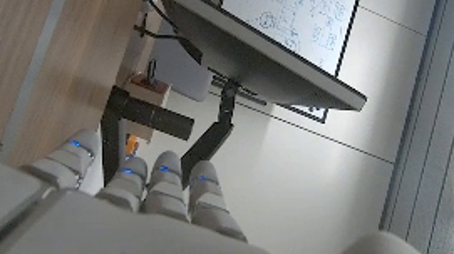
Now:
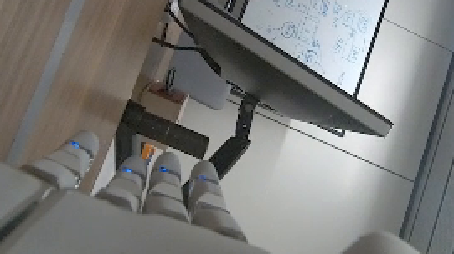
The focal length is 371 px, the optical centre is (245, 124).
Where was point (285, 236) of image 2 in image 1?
[271, 223]
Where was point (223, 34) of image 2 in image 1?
[203, 18]
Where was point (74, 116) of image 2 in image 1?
[61, 102]
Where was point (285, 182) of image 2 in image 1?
[269, 171]
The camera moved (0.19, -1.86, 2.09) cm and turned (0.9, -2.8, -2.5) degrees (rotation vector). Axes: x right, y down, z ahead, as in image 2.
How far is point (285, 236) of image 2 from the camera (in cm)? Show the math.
In image 1: (271, 223)
Lens distortion: small, but non-square pixels can throw off triangulation
Estimated depth ≈ 231.1 cm
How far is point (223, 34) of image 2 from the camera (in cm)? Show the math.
In image 1: (203, 18)
Lens distortion: small, but non-square pixels can throw off triangulation
Estimated depth ≈ 54.7 cm
